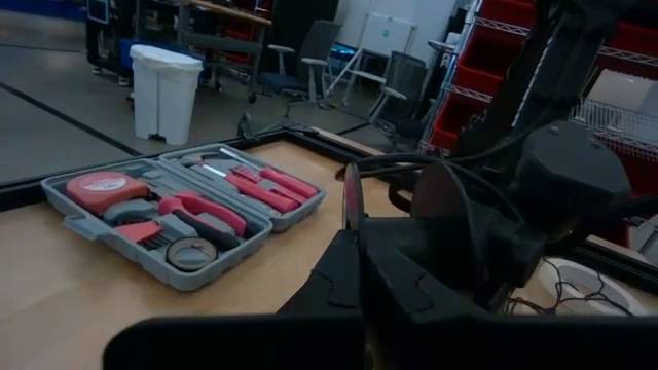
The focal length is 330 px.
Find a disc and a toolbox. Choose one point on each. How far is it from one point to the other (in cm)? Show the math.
Disc: pixel (192, 252), depth ≈ 29.4 cm
Toolbox: pixel (204, 163), depth ≈ 45.9 cm
Offset in the image plane ≈ 10.5 cm
Depth offset = 45.9 - 29.4 = 16.5 cm
Distance = sqrt(offset in the image plane^2 + depth offset^2) = sqrt(10.5^2 + 16.5^2) = 19.6 cm
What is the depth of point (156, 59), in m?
2.149
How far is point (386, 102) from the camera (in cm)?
320.4
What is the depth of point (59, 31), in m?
4.389
